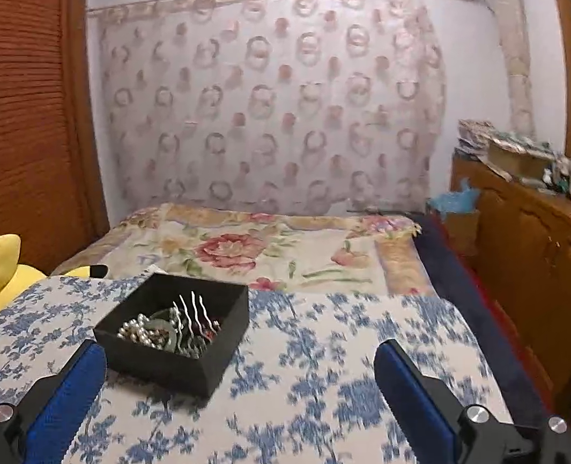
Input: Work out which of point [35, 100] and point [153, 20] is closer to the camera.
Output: point [35, 100]
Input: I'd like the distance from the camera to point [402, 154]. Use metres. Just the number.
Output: 2.05
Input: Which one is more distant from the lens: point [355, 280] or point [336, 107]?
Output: point [336, 107]
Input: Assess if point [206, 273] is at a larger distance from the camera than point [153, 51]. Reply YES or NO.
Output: NO.
